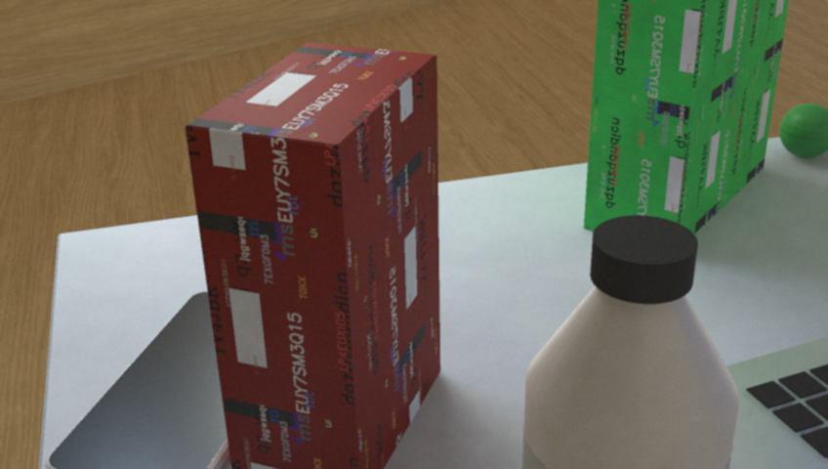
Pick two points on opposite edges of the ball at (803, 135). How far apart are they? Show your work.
Physical size ≈ 3.8 cm
Edges: (803, 104), (803, 156)
Apparent size = 156 - 104 = 52 px
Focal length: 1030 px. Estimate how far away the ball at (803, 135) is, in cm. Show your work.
Depth = focal length * physical size / apparent size = 1030 * 3.8 / 52 = 75.3 cm
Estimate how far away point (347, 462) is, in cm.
43.7
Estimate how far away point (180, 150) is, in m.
2.58
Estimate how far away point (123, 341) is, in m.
0.57
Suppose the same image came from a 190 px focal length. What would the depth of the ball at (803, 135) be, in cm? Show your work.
Depth = focal length * physical size / apparent size = 190 * 3.8 / 52 = 13.9 cm
